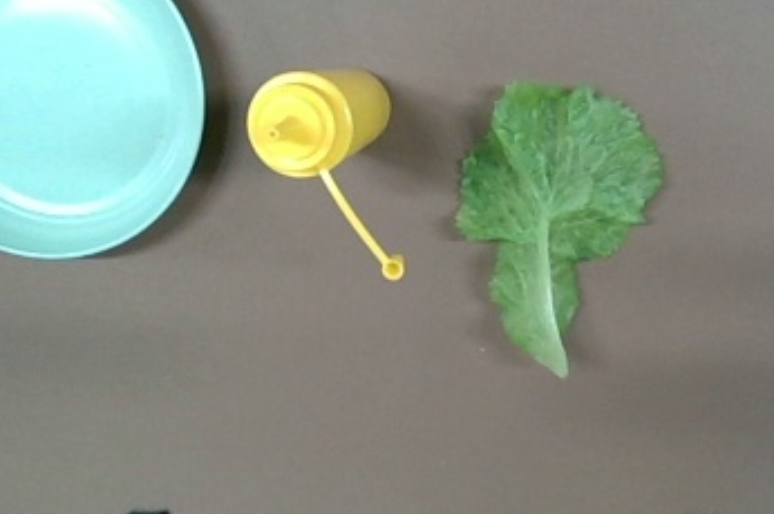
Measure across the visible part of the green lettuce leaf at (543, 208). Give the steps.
Real size: about 14.1 cm
Edges: (496, 305), (600, 94)
Size in the image = sqrt((600 - 496)^2 + (305 - 94)^2) = 235 px
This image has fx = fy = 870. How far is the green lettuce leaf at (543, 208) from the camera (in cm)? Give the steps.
Distance from the camera = focal length * real size / size in the image = 870 * 14.1 / 235 = 52.2 cm
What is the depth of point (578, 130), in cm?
51.3
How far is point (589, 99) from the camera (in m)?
0.513
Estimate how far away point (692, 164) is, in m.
0.529
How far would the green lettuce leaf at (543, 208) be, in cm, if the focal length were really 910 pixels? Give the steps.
Distance from the camera = focal length * real size / size in the image = 910 * 14.1 / 235 = 54.6 cm
